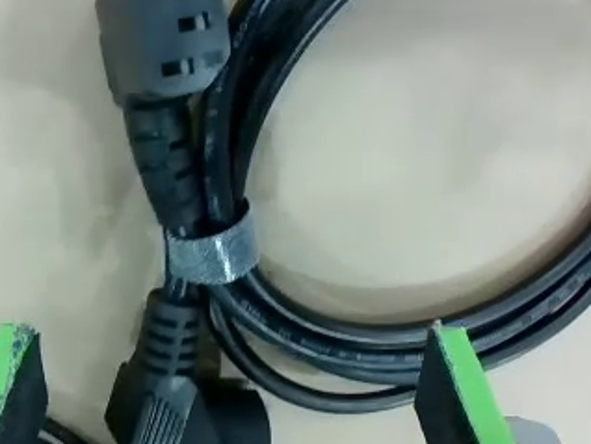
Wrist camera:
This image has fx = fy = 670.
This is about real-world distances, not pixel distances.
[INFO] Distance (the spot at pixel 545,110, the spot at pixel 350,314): 0.080 metres
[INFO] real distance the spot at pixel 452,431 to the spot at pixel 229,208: 0.067 metres
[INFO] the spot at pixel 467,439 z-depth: 0.113 metres
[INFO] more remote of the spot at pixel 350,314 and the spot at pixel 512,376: The spot at pixel 512,376
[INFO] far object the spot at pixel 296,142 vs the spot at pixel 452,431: The spot at pixel 296,142
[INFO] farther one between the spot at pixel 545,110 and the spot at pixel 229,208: The spot at pixel 545,110
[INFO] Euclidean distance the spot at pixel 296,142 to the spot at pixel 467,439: 0.082 metres
